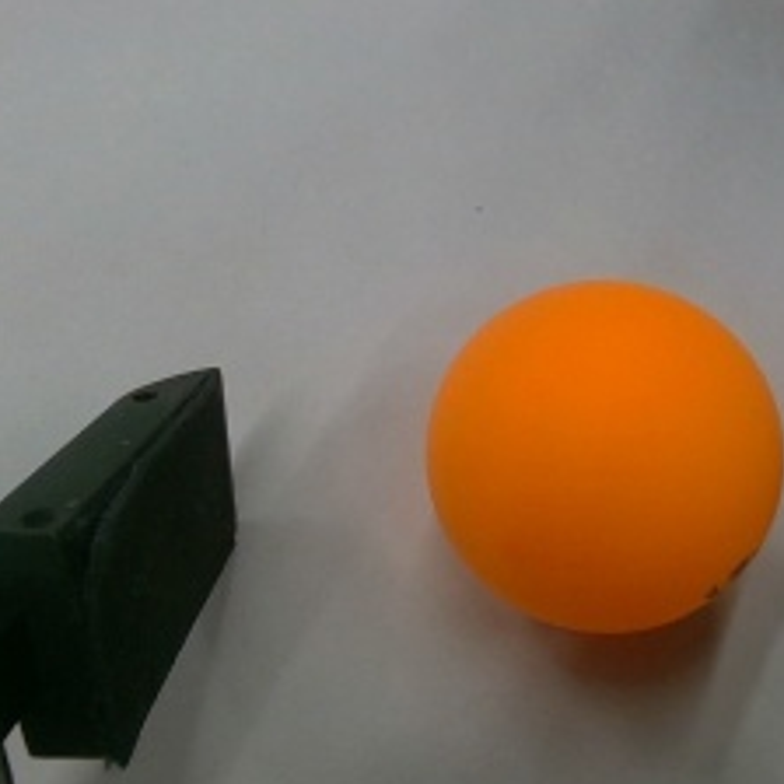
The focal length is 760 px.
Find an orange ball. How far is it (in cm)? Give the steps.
Location: (603, 442)
Edges: (480, 331), (727, 579)
Size in the image = √((727 - 480)² + (579 - 331)²) = 350 px
Real size ≈ 3.6 cm
Depth = focal length · real size / size in the image = 760 · 3.6 / 350 = 7.8 cm
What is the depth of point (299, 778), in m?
0.088
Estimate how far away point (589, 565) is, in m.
0.075
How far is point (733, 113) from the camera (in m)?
0.151
